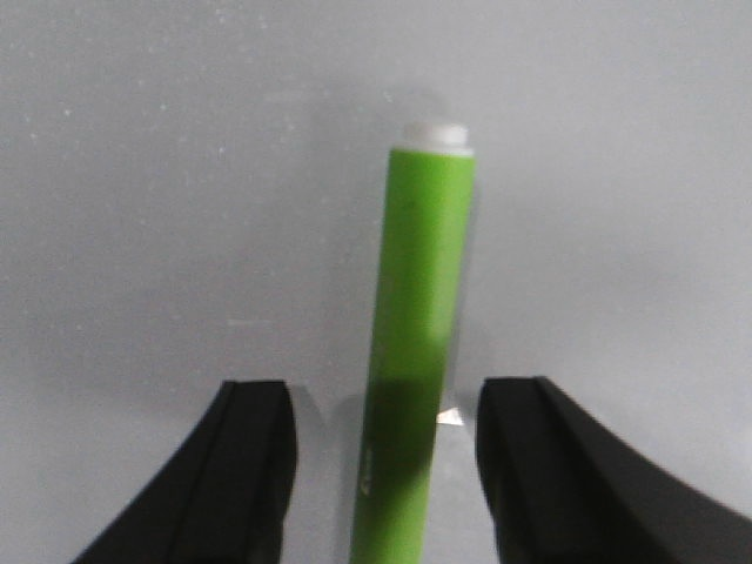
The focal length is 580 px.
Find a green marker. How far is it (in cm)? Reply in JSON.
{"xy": [429, 182], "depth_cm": 9.6}
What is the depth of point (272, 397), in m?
0.104
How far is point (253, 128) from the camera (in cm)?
10.9
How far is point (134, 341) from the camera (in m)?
0.118
